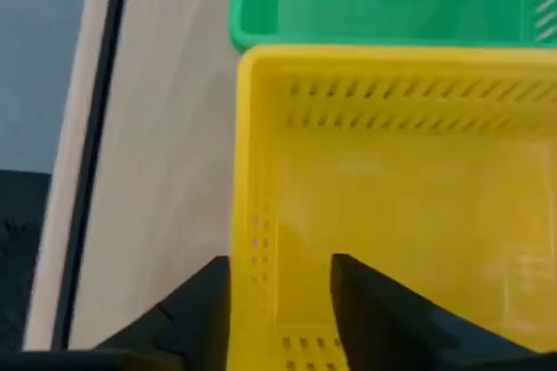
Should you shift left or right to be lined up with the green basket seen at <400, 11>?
right

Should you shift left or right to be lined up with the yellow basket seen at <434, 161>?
right

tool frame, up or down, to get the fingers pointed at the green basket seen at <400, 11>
up

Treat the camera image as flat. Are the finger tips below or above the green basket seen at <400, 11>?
below

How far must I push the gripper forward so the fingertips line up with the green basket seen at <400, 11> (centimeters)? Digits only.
12.1

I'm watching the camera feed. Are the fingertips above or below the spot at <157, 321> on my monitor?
above

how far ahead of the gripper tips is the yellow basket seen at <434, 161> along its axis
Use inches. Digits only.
3.1

